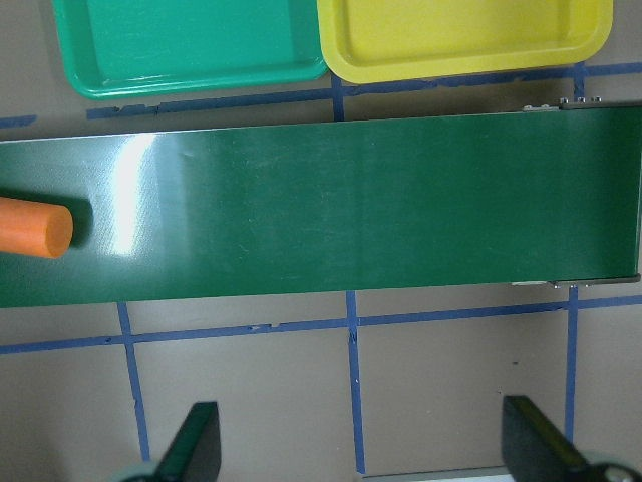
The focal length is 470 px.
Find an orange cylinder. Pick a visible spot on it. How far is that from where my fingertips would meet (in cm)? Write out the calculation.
Where the fingertips would meet: pixel (357, 409), depth ≈ 16.0 cm
Orange cylinder: pixel (34, 228), depth ≈ 38.9 cm
Forward = object depth − fingertip depth = 38.9 − 16.0 = 22.9 cm
Right of the fingertips ≈ -25.3 cm
Down from the fingertips ≈ -6.8 cm
Distance = √(forward² + right² + down²) = √(22.9² + (-25.3)² + (-6.8)²) = 34.8 cm
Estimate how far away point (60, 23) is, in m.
0.424
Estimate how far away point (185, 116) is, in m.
0.461
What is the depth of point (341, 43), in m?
0.429
